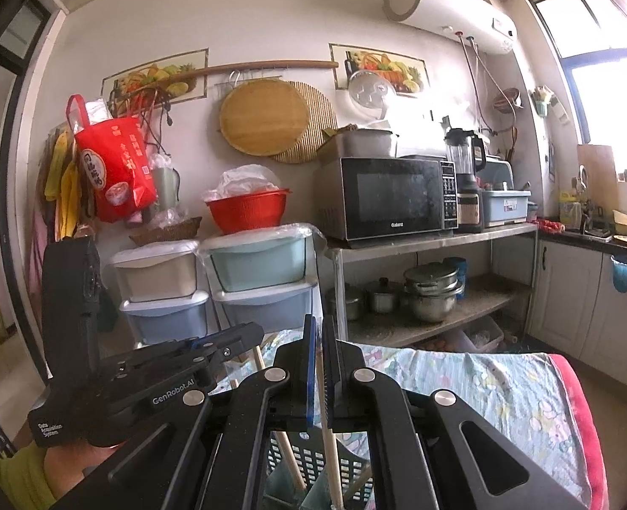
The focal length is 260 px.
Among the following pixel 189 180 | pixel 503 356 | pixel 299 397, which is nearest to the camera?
pixel 299 397

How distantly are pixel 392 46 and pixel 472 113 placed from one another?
640 mm

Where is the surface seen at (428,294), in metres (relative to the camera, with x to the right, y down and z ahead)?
(0.429, 0.145, 0.903)

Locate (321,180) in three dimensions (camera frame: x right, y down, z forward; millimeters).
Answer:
(31, -281, 956)

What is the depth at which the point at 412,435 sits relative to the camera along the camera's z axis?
4.9 centimetres

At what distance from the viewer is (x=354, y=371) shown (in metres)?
0.08

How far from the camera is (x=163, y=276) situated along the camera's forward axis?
0.72 m

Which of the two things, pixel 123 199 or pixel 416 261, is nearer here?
pixel 123 199

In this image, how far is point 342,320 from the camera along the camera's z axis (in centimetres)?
79.8

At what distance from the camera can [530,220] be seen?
104.3cm

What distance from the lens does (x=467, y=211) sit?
894mm

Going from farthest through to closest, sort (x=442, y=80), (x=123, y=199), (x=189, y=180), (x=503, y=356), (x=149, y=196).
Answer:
(x=442, y=80)
(x=189, y=180)
(x=149, y=196)
(x=123, y=199)
(x=503, y=356)

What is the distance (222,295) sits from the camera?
2.528 feet

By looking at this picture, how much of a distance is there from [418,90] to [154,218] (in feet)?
4.60

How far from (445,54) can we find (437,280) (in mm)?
1432

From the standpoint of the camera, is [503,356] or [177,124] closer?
[503,356]

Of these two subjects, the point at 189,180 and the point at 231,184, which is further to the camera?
the point at 189,180

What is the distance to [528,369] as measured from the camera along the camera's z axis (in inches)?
14.95

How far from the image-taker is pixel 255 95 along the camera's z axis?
37.07 inches

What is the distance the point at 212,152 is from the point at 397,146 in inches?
28.69

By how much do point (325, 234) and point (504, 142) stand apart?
1398mm

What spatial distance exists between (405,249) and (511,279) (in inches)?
39.32

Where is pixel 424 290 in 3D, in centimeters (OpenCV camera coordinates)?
(41.4, 13.2, 90.8)
